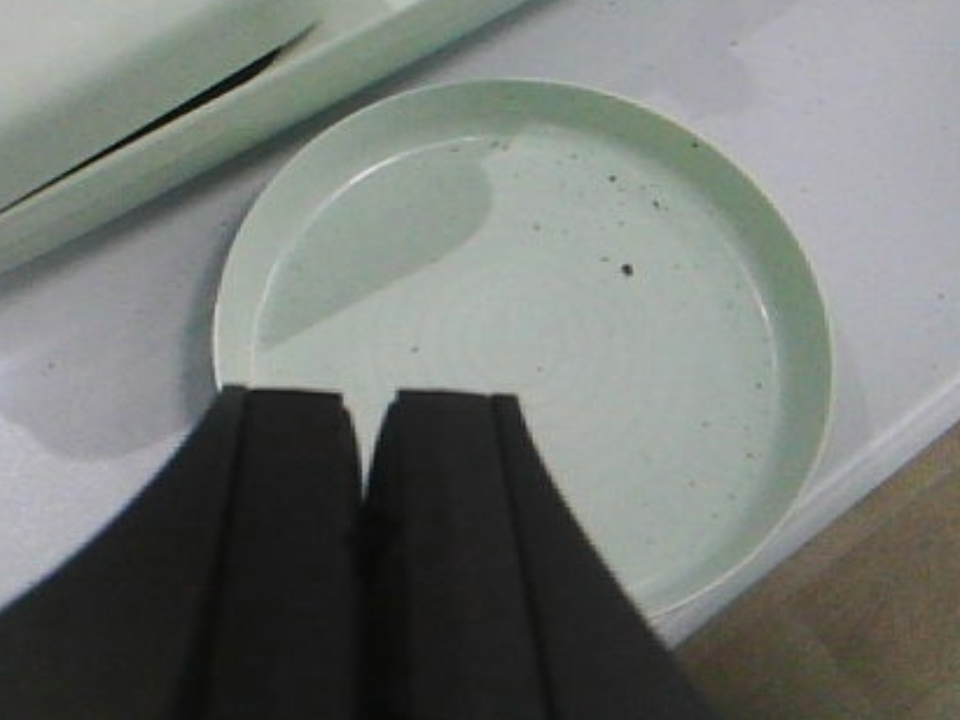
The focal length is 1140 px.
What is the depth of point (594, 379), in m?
0.352
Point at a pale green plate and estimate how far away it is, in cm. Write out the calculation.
Location: (543, 241)
Edges: (287, 166), (818, 453)
Span in pixels = sqrt((818 - 287)^2 + (453 - 166)^2) = 604 px
Actual span ≈ 18.2 cm
Distance from the camera = focal length * actual span / span in pixels = 1140 * 18.2 / 604 = 34.4 cm
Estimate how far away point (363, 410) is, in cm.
35.0
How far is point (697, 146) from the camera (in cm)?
37.9
